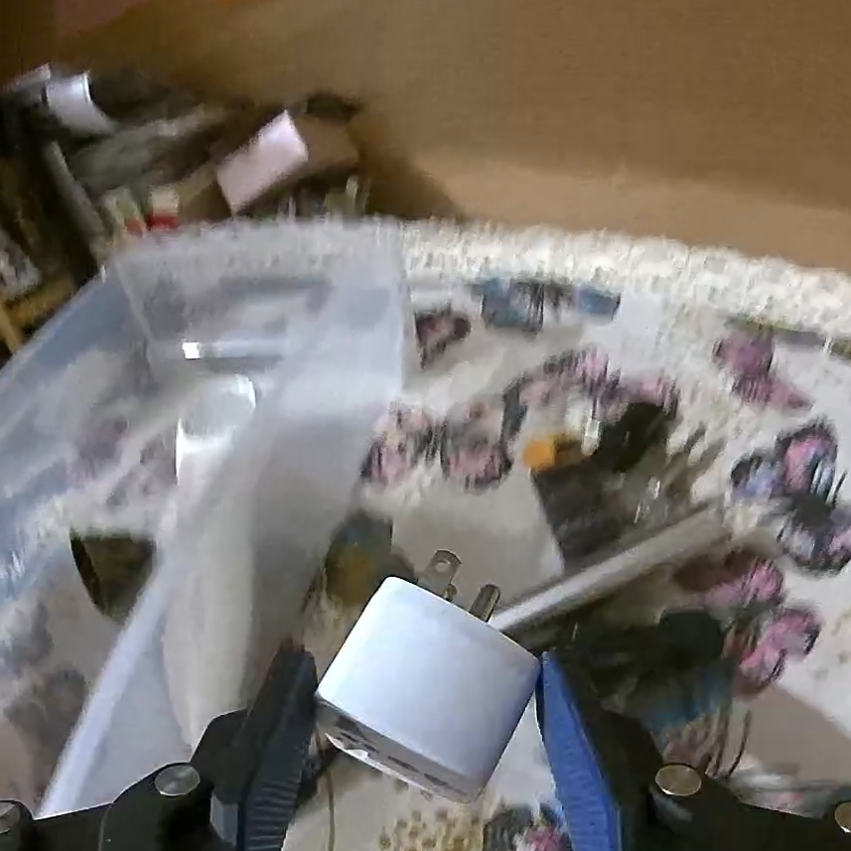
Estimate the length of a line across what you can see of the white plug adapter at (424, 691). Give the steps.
Physical size ≈ 3.5 cm
Opposite edges: (341, 646), (512, 738)
Size in the image = √((512 − 341)² + (738 − 646)²) = 194 px
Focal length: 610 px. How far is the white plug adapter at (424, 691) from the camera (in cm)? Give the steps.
Distance = focal length × physical size ÷ size in the image = 610 × 3.5 ÷ 194 = 11.0 cm
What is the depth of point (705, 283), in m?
0.287
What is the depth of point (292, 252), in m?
0.255
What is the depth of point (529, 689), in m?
0.109
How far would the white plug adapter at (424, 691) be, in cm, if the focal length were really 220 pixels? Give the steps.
Distance = focal length × physical size ÷ size in the image = 220 × 3.5 ÷ 194 = 4.0 cm
